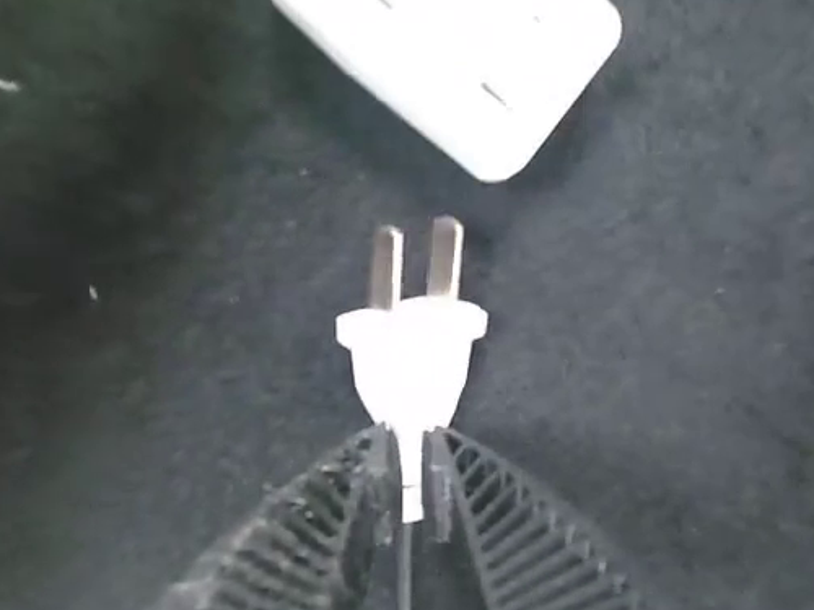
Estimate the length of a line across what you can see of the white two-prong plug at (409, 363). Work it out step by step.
Real span ≈ 2.2 cm
Endpoints: (337, 339), (465, 382)
Span in pixels = √((465 − 337)² + (382 − 339)²) = 135 px
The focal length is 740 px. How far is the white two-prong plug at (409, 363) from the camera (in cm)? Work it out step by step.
Distance from the camera = focal length × real span / span in pixels = 740 × 2.2 / 135 = 12.1 cm
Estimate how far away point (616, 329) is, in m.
0.131
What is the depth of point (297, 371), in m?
0.129
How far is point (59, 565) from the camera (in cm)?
13.1
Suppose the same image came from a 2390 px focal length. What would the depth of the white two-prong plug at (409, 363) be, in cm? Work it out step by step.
Distance from the camera = focal length × real span / span in pixels = 2390 × 2.2 / 135 = 38.9 cm
